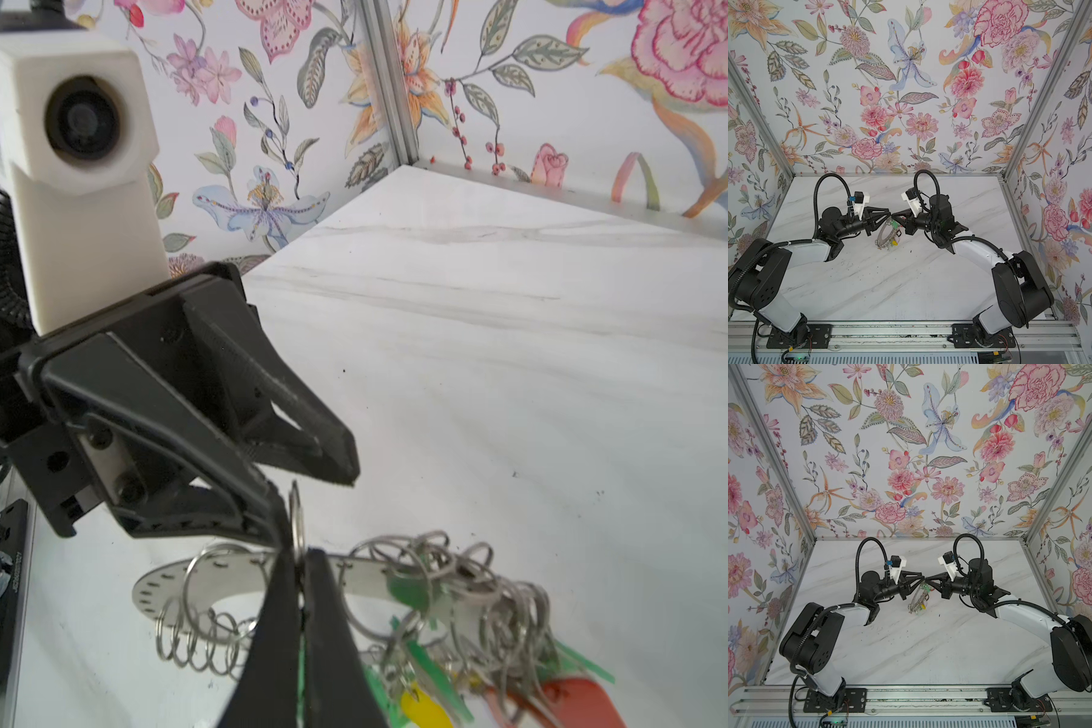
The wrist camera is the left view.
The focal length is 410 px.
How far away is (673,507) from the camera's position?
0.286 m

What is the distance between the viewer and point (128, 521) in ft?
0.419

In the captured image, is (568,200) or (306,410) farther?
(568,200)

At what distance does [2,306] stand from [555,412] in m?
0.360

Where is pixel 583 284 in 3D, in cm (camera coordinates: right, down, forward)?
(20.3, -7.2, 42.3)

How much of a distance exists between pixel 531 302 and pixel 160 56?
549 millimetres

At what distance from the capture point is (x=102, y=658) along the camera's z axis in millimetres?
307

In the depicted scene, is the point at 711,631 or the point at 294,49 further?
the point at 294,49

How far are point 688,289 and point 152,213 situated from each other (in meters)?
0.425

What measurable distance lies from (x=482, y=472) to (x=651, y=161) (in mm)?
361

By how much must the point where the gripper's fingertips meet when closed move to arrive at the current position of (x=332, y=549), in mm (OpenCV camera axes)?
(-10, 87, 224)

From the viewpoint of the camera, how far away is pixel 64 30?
9.0 centimetres

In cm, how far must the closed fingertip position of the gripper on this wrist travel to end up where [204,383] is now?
8.2

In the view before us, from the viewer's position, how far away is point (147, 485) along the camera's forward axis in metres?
0.126

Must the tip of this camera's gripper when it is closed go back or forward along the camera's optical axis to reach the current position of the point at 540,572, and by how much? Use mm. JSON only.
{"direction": "forward", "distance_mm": 185}

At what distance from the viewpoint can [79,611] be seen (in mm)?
338

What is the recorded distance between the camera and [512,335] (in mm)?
406

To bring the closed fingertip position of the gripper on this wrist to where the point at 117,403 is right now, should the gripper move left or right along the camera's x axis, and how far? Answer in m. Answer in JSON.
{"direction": "left", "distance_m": 0.049}

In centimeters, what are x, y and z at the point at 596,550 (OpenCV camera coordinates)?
(13.7, 10.6, 28.1)

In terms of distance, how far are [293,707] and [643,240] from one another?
49.3 centimetres

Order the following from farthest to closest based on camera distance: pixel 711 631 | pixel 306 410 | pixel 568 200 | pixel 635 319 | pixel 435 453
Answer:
pixel 568 200 → pixel 635 319 → pixel 435 453 → pixel 711 631 → pixel 306 410

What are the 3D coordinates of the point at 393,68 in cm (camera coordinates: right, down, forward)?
(4.3, -44.4, 65.0)

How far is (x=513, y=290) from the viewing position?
0.444 m

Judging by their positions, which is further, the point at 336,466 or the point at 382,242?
the point at 382,242

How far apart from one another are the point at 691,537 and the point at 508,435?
110 millimetres

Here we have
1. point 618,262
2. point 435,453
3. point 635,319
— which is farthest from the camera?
point 618,262

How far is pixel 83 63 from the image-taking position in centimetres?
9.0
